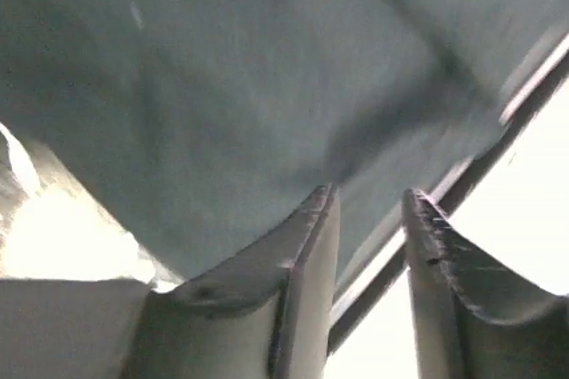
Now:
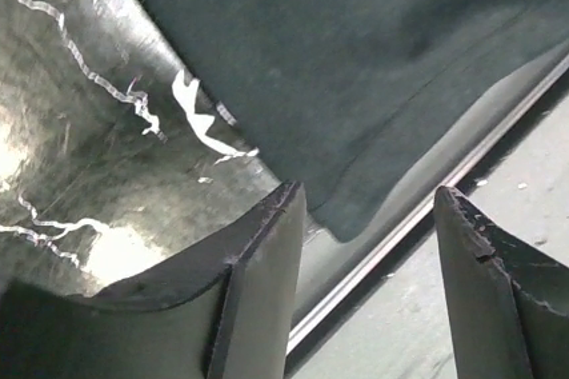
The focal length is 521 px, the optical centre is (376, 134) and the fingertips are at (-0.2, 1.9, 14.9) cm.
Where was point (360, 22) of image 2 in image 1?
[291, 160]
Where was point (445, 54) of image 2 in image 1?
[372, 175]
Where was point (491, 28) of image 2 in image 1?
[414, 148]
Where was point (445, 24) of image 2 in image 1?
[372, 149]
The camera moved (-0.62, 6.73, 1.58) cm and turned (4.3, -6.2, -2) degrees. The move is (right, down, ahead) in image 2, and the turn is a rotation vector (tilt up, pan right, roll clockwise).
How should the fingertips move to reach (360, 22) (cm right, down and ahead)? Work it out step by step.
In image 1: (291, 160)
Lens distortion: small
Without the rotation = (291, 160) rotated by (-4.3, 6.2, 2) degrees = (346, 197)
Parallax in y = 197 - 22 = 175 px
Pixels from centre = 197 - 134 = 63 px
Depth = (focal length * move down - pixels from centre * move ahead) / parallax = (521 * 6.73 - 63 * 1.58) / 175 = (3506.33 - 99.54) / 175 = 3406.79 / 175 = 19.5 cm
Right of the camera = (x - centre x) * depth / focal length = (360 - 376) * 19.5 / 521 = -0.6 cm
Down from the camera = (y - centre y) * depth / focal length = (22 - 134) * 19.5 / 521 = -4.2 cm
Offset = (right, down, depth) - fingertips = (-0.6, -4.2, 19.5) - (-0.2, 1.9, 14.9) = (-0.4, -6.1, 4.6) cm
Between the fingers? no
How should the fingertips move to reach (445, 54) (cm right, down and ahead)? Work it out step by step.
In image 1: (372, 175)
Lens distortion: small
Without the rotation = (372, 175) rotated by (-4.3, 6.2, 2) degrees = (427, 216)
Parallax in y = 216 - 54 = 162 px
Pixels from centre = 216 - 134 = 82 px
Depth = (focal length * move down - pixels from centre * move ahead) / parallax = (521 * 6.73 - 82 * 1.58) / 162 = (3506.33 - 129.56) / 162 = 3376.77 / 162 = 20.8 cm
Right of the camera = (x - centre x) * depth / focal length = (445 - 376) * 20.8 / 521 = 2.8 cm
Down from the camera = (y - centre y) * depth / focal length = (54 - 134) * 20.8 / 521 = -3.2 cm
Offset = (right, down, depth) - fingertips = (2.8, -3.2, 20.8) - (-0.2, 1.9, 14.9) = (3.0, -5.1, 5.9) cm
Between the fingers? no
